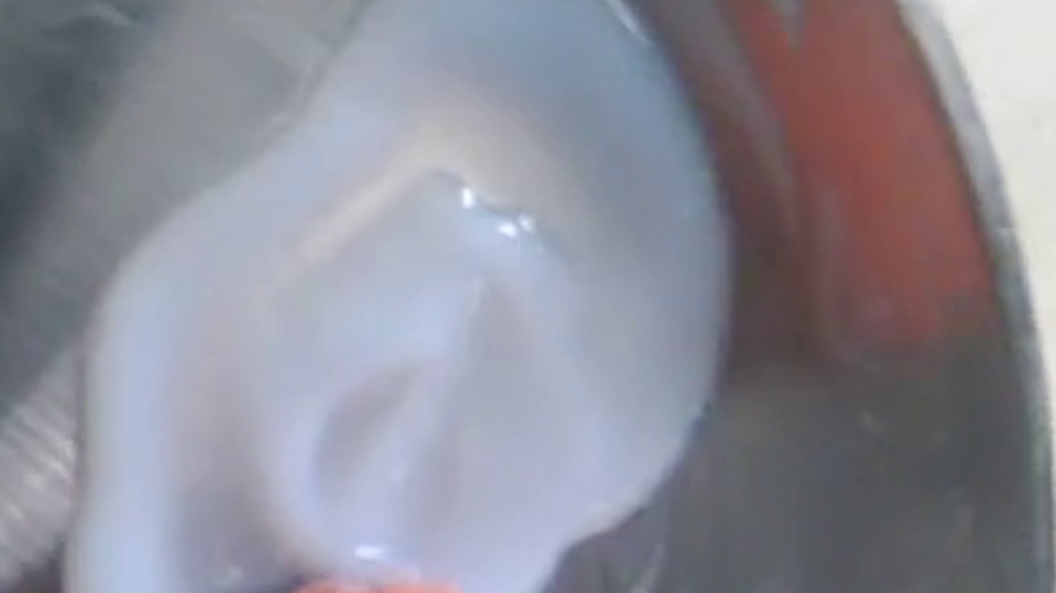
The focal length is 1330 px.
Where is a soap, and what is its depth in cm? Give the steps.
Pixel: (415, 347)
Edge pixels: (199, 193), (567, 545)
Span in the image = √((567 − 199)² + (545 − 193)²) = 509 px
Physical span ≈ 4.8 cm
Distance = focal length × physical span ÷ span in the image = 1330 × 4.8 ÷ 509 = 12.5 cm
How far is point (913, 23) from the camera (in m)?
0.123
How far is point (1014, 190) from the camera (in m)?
0.131
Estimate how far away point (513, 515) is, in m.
0.124
